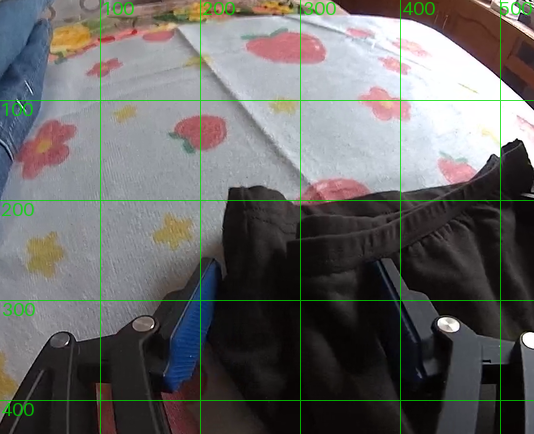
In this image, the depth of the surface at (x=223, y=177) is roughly 15.7 centimetres.
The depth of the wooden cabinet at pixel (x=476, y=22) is 88.2 centimetres.
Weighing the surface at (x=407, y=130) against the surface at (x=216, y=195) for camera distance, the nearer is the surface at (x=216, y=195).
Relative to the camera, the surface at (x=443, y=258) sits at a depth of 12.4 centimetres.
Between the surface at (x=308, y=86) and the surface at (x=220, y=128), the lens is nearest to the surface at (x=220, y=128).
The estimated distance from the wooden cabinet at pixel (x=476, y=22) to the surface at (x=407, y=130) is 129.8 centimetres.
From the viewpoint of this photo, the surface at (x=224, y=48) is 23.8 centimetres away.
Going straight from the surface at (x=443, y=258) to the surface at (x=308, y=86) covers 15.4 centimetres.
